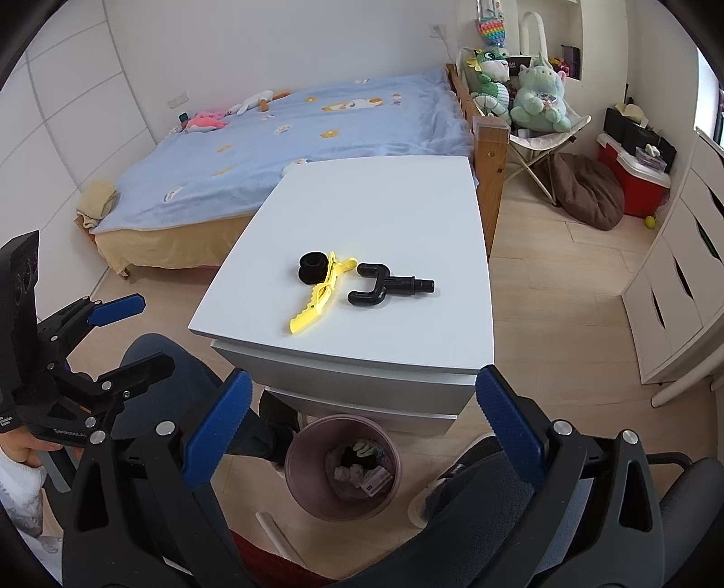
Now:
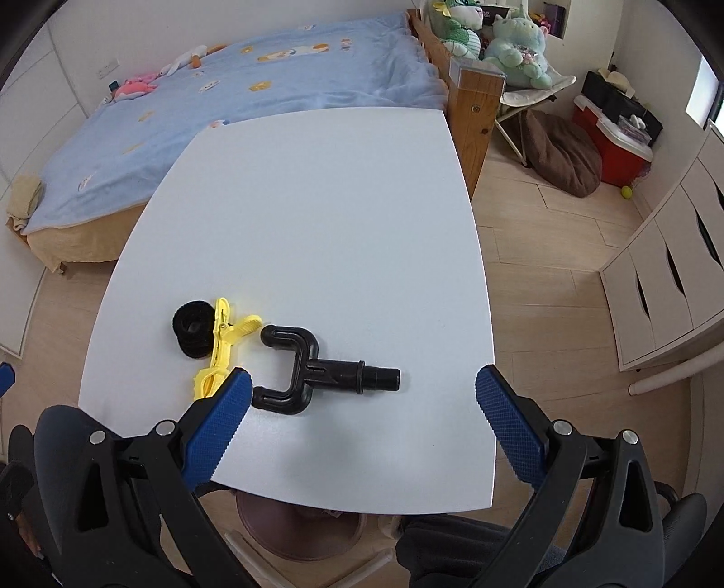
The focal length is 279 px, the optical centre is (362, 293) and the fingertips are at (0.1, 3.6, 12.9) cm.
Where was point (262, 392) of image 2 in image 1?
[356, 293]
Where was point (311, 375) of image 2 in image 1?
[387, 283]
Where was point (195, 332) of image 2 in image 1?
[315, 266]
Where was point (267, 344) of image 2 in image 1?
[360, 273]
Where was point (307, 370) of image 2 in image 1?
[384, 282]
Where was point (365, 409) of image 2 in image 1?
[414, 304]
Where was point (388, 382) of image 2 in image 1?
[428, 286]
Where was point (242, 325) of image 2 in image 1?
[346, 263]
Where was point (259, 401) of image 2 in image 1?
[354, 297]
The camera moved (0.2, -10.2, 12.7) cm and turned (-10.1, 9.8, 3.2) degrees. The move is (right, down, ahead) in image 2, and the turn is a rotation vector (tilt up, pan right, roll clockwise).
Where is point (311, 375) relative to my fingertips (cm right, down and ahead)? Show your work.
Match in image 1: (387, 283)
Lens distortion: small
Corrected for the turn = (387, 283) rotated by (10.1, -9.8, -3.2) degrees = (337, 233)
Parallax in y = 233 - 375 = -142 px
Pixels from centre = 233 - 293 = -60 px
Depth = (focal length × move down - pixels from centre × move ahead) / parallax = (279 × (-10.2) - (-60) × 12.7) / (-142) = (-2845.8 - (-762)) / (-142) = -2083.8 / (-142) = 14.7 cm
Right of the camera ≈ -2.8 cm
Down from the camera ≈ 4.5 cm
From the fingertips = (right, down, depth) - fingertips = (-2.8, 4.5, 14.7) - (0.1, 3.6, 12.9) = (-2.9, 0.9, 1.8) cm
If I closed now, would that point be between the fingertips? maybe
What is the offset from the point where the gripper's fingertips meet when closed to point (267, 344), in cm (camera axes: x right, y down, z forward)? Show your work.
Match in image 1: (360, 273)
Lens distortion: small
Corrected for the turn = (360, 273) rotated by (10.1, -9.8, -3.2) degrees = (308, 223)
Parallax in y = 223 - 344 = -121 px
Pixels from centre = 223 - 293 = -70 px
Depth = (focal length × move down - pixels from centre × move ahead) / parallax = (279 × (-10.2) - (-70) × 12.7) / (-121) = (-2845.8 - (-889)) / (-121) = -1956.8 / (-121) = 16.2 cm
Right of the camera ≈ -5.8 cm
Down from the camera ≈ 3.1 cm
From the fingertips = (right, down, depth) - fingertips = (-5.8, 3.1, 16.2) - (0.1, 3.6, 12.9) = (-5.9, -0.5, 3.3) cm
If I closed now, would that point be between the fingertips? no
